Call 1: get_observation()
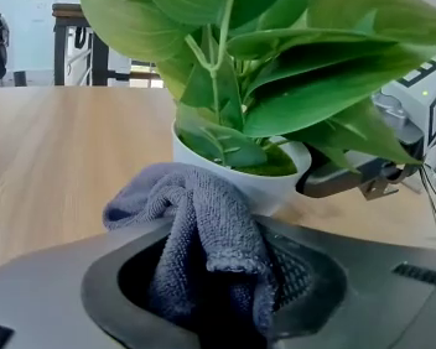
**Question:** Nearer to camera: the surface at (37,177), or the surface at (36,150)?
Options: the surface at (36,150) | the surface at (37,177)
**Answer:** the surface at (37,177)

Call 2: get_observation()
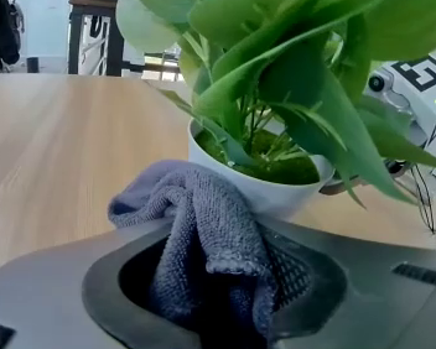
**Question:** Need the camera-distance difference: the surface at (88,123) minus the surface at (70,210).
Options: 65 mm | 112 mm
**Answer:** 112 mm

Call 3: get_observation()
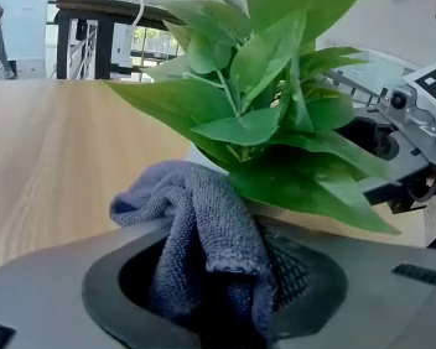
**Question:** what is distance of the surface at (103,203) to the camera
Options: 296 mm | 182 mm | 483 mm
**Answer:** 182 mm

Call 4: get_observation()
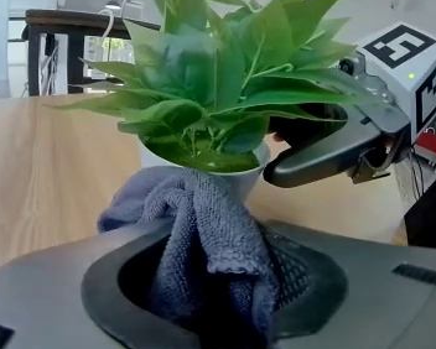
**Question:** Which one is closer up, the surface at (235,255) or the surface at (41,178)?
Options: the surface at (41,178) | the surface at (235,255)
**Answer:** the surface at (235,255)

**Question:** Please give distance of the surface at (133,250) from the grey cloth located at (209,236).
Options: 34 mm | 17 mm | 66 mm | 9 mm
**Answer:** 34 mm

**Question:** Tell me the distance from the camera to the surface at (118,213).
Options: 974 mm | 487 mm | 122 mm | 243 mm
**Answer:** 122 mm

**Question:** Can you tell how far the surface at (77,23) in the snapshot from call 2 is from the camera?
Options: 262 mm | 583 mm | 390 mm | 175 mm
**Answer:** 390 mm

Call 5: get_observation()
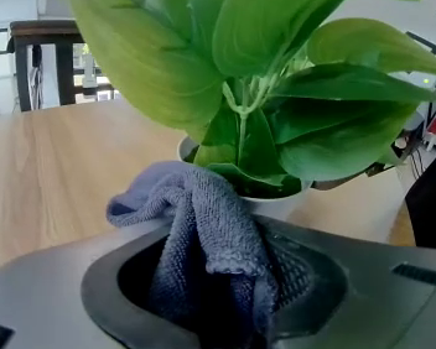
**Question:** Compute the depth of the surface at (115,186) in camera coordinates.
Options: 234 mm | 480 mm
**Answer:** 234 mm

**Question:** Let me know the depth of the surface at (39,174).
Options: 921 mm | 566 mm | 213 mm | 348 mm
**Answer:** 213 mm

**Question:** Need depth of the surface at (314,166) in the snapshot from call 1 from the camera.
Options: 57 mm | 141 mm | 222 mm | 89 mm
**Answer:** 141 mm

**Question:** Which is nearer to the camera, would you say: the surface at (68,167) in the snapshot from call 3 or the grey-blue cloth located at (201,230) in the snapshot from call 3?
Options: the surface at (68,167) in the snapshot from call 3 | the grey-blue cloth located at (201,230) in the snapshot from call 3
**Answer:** the grey-blue cloth located at (201,230) in the snapshot from call 3

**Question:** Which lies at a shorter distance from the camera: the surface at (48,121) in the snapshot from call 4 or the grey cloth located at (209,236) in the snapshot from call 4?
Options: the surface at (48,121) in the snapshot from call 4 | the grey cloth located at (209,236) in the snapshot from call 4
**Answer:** the grey cloth located at (209,236) in the snapshot from call 4

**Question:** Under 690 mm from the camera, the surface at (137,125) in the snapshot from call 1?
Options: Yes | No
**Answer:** Yes

